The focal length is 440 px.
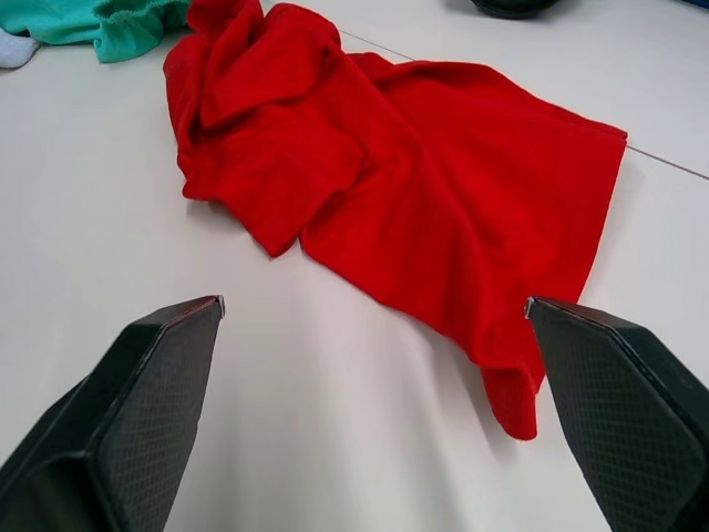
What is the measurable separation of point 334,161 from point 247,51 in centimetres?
11.9

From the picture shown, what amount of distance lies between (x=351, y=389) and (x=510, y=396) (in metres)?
0.060

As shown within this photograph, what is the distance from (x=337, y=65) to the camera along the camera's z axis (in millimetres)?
302

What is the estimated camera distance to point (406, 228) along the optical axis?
0.725 feet

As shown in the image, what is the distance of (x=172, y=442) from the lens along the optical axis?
0.240 ft

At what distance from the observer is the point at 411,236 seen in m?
0.217

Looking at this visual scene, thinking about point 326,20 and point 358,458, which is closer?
point 358,458

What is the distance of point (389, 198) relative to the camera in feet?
0.773

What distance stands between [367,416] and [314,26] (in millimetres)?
272

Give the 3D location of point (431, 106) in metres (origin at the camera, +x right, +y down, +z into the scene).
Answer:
(0.050, -0.101, 0.282)

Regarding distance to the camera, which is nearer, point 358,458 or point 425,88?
point 358,458

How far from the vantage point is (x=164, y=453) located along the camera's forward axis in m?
0.070

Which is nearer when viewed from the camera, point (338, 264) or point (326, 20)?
point (338, 264)

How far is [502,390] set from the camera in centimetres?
16.2

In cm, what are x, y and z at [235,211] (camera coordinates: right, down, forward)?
(-6.4, -2.8, 23.3)

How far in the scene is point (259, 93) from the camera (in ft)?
0.947

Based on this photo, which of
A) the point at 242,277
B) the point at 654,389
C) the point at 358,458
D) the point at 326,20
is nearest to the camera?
the point at 654,389

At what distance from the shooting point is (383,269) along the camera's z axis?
0.211 meters

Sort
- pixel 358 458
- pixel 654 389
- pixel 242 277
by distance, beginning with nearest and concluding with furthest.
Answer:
pixel 654 389 < pixel 358 458 < pixel 242 277

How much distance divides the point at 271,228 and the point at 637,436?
190mm

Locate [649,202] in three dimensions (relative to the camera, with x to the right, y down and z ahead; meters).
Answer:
(0.143, -0.029, 0.208)

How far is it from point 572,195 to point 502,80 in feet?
0.358

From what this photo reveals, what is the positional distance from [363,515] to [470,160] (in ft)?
0.613
